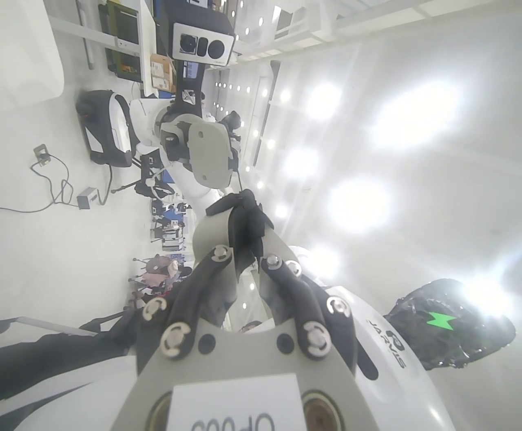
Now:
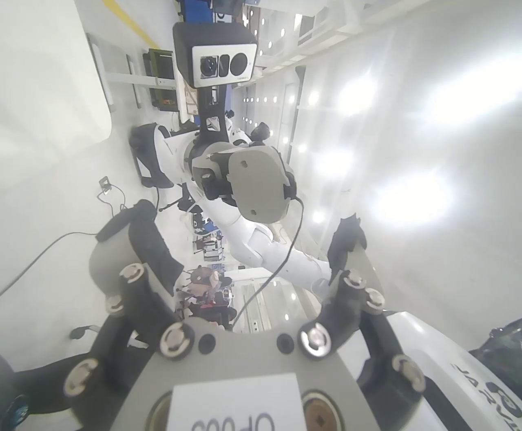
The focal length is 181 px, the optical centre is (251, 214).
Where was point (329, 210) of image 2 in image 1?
[290, 206]
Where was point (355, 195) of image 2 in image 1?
[314, 194]
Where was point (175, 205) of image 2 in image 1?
[131, 187]
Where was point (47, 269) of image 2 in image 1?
out of view
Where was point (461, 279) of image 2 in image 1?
[387, 269]
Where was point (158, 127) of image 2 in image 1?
[115, 96]
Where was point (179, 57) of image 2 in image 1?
[161, 27]
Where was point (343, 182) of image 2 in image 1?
[304, 181]
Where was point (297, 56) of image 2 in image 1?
[273, 50]
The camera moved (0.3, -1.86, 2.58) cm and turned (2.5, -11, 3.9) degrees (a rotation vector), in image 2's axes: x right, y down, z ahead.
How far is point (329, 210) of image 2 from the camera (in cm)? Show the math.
Match in image 1: (290, 206)
Lens distortion: small
With the camera's turn undone = (290, 206) rotated by (-2.5, 11, -3.9) degrees = (328, 210)
Disparity in x = 328 - 329 = -1 px, too small to triangulate
Depth by eye: about 513.1 cm
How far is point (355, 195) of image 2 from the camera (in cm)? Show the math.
Match in image 1: (314, 194)
Lens distortion: small
With the camera's turn undone = (314, 194) rotated by (-2.5, 11, -3.9) degrees = (354, 195)
Disparity in x = 354 - 355 = -1 px, too small to triangulate
Depth by eye: about 433.4 cm
